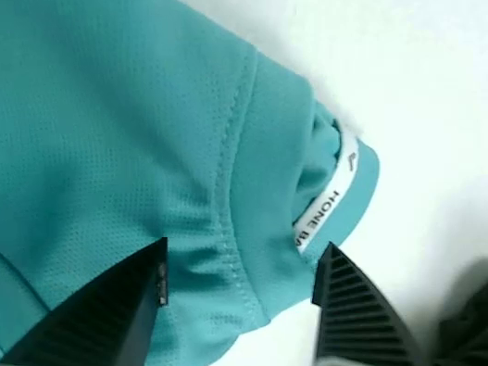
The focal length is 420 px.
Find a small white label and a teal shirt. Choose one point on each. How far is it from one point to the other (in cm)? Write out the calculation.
Small white label: at (322, 207), depth ≈ 14.6 cm
Teal shirt: at (81, 120), depth ≈ 13.4 cm
Gap across the image ≈ 8.6 cm
Depth gap = 14.6 − 13.4 = 1.2 cm
Total distance = √(gap across the image² + depth gap²) = √(8.6² + 1.2²) = 8.7 cm
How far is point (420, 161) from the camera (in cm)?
15.5
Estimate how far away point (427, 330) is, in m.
0.172
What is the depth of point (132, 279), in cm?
10.9
